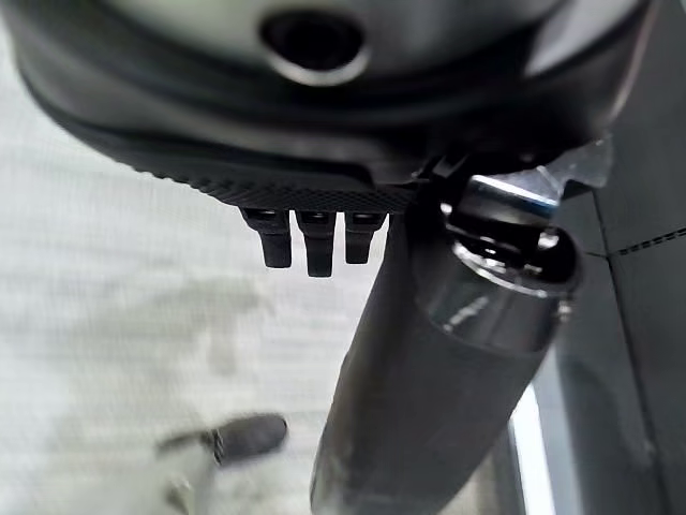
depth of the spot at pixel (269, 460)
Answer in a sentence.
From where the picture was taken, the spot at pixel (269, 460) is about 56.6 cm away.
Depth estimate for the spot at pixel (610, 283), please. Answer in a sentence.
The distance from the camera to the spot at pixel (610, 283) is 73.4 cm.
The spot at pixel (554, 292) — depth? Answer in a sentence.
The camera sees the spot at pixel (554, 292) at a depth of 5.8 cm.
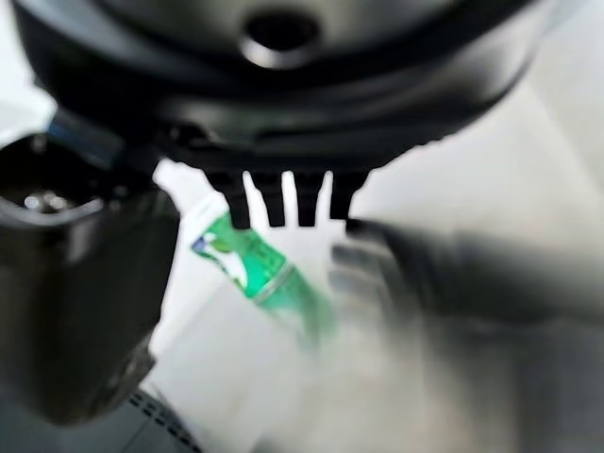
depth of the spot at pixel (140, 253)
Answer in a sentence.
From where the picture was taken, the spot at pixel (140, 253) is about 6.8 cm away.
Depth estimate for the spot at pixel (444, 208), please. Answer in a sentence.
The distance from the camera to the spot at pixel (444, 208) is 13.3 cm.
The spot at pixel (499, 412) — depth? Answer in a sentence.
The camera sees the spot at pixel (499, 412) at a depth of 10.0 cm.
